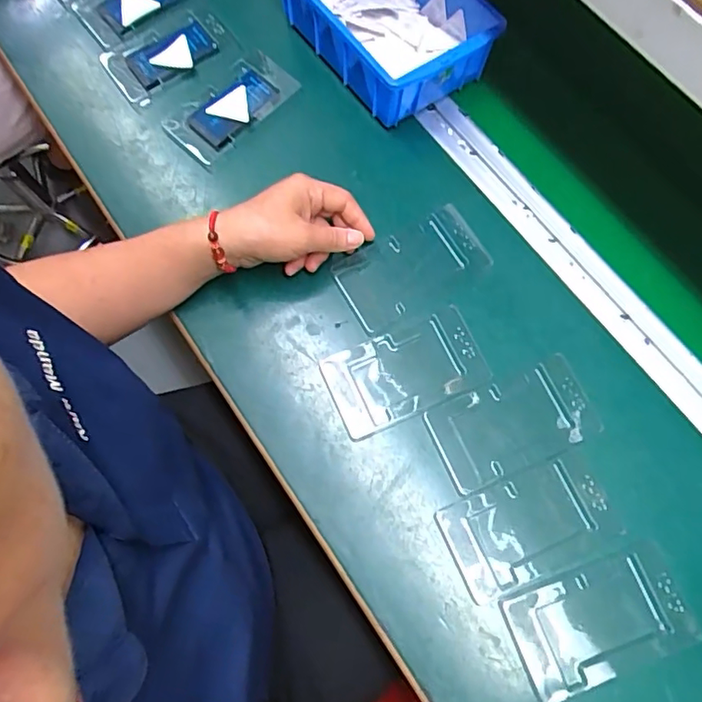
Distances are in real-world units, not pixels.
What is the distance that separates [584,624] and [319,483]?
0.729 ft

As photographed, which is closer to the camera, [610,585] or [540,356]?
[610,585]

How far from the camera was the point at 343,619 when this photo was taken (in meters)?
0.550

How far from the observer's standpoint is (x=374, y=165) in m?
0.534

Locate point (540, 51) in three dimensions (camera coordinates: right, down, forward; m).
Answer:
(0.196, -0.310, 0.577)

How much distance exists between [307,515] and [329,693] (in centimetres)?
20.1

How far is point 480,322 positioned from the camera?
47.8cm

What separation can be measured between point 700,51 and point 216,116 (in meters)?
0.404

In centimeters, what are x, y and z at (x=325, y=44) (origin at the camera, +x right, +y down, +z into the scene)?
(-2.5, -29.5, 53.8)

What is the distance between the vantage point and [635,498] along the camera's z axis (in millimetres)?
435

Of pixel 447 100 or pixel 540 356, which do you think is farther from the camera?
pixel 447 100

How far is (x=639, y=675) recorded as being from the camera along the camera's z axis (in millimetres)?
399

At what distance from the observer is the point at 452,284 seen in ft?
1.598

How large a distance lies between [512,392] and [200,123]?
1.283 feet

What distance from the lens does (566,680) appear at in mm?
399

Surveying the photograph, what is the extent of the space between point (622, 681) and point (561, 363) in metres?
0.236

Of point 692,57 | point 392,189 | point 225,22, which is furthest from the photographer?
point 225,22

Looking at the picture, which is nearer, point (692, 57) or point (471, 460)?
point (692, 57)

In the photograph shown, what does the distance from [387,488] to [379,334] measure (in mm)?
128

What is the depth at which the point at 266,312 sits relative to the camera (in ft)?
1.619

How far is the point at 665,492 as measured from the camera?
436mm

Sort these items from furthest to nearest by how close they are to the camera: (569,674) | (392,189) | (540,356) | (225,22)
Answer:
(225,22), (392,189), (540,356), (569,674)

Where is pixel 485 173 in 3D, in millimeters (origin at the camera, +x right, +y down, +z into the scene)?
(129, -170, 536)
